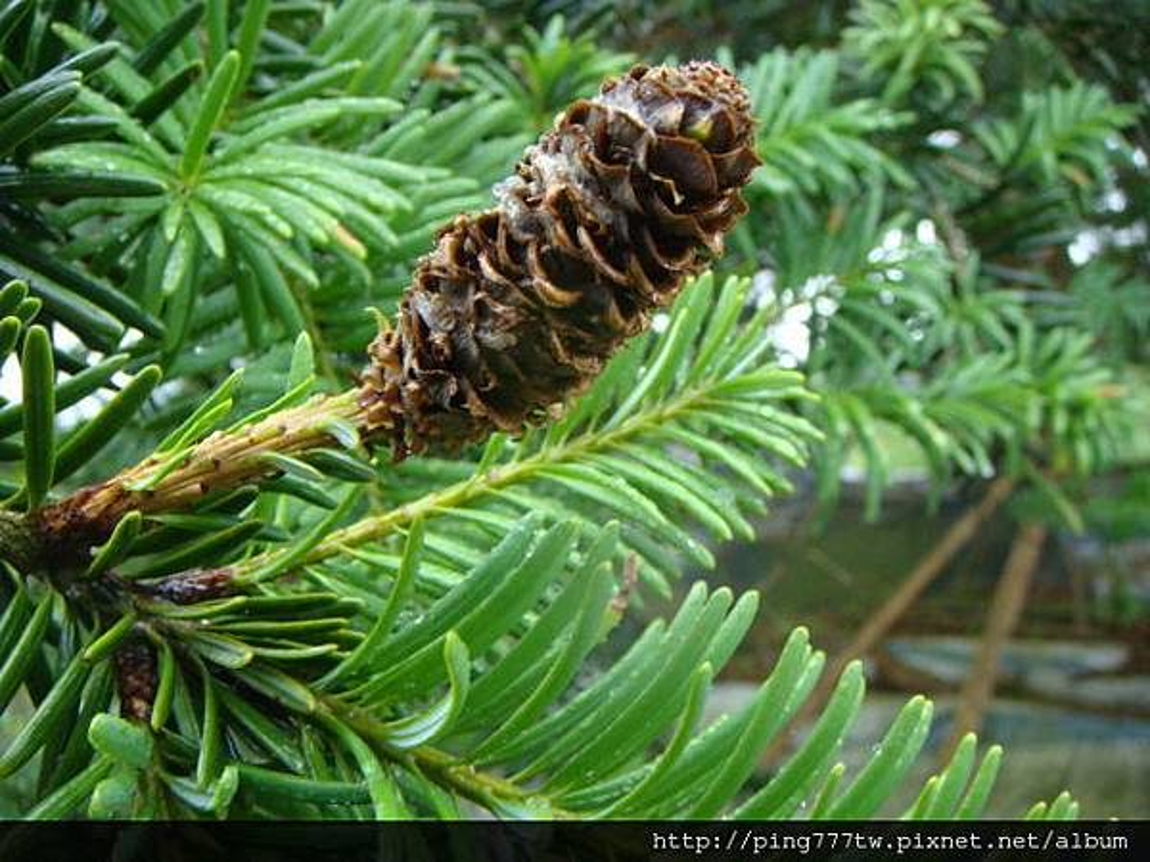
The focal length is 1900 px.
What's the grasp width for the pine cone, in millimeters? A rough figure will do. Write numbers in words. twenty-seven millimetres
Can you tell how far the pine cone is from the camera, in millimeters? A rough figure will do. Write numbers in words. two hundred forty-eight millimetres
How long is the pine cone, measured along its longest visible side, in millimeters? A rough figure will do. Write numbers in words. sixty-five millimetres
